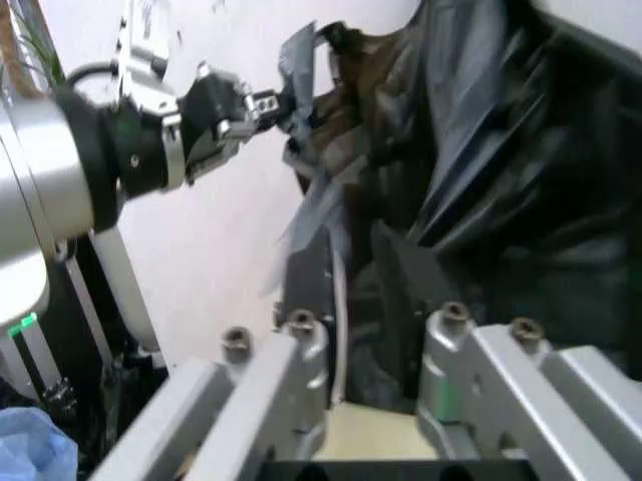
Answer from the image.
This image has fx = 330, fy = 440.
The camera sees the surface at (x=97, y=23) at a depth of 23.2 in.
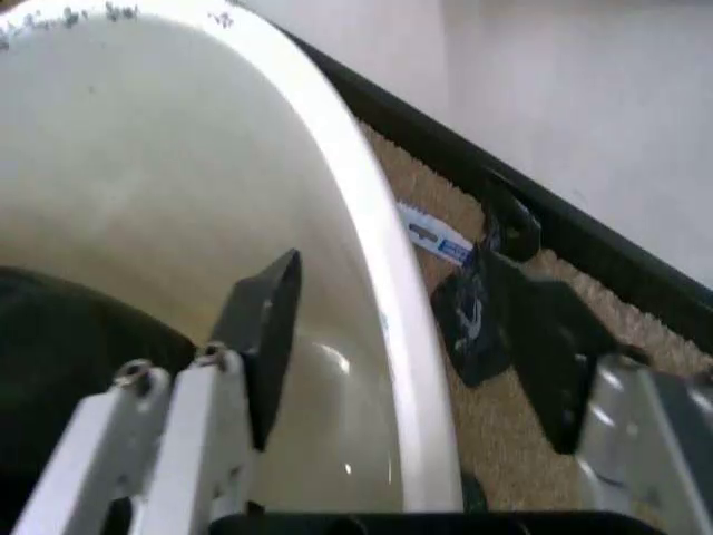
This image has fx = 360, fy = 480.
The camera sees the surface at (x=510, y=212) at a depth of 12.5 in.
